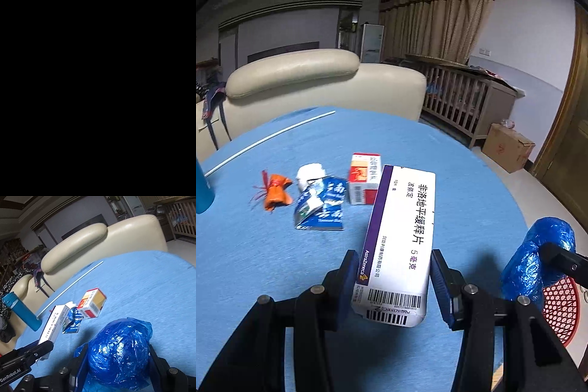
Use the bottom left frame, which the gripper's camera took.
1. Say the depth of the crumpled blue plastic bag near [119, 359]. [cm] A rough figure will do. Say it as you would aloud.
eight centimetres
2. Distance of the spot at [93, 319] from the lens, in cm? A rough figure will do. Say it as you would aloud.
thirty-five centimetres
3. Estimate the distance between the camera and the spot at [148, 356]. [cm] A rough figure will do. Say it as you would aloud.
nine centimetres
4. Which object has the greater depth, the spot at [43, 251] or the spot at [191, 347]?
the spot at [43, 251]
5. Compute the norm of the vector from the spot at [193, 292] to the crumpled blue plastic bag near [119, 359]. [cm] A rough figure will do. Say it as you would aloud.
twenty-five centimetres
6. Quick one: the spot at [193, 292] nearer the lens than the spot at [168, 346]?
no
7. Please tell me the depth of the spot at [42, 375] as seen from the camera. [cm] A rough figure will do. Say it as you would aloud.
twenty-eight centimetres
